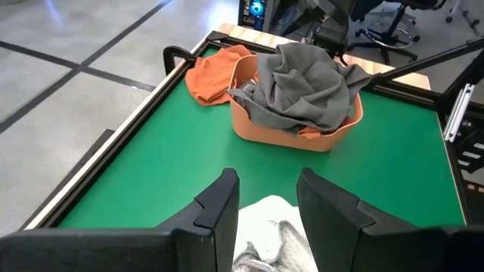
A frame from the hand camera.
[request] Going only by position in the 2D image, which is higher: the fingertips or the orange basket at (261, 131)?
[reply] The orange basket at (261, 131).
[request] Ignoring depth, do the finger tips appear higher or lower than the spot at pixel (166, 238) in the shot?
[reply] Higher.
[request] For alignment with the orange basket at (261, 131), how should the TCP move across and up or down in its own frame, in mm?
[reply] Right 25 mm / down 114 mm.
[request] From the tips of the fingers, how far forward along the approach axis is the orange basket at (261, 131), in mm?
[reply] 416 mm.
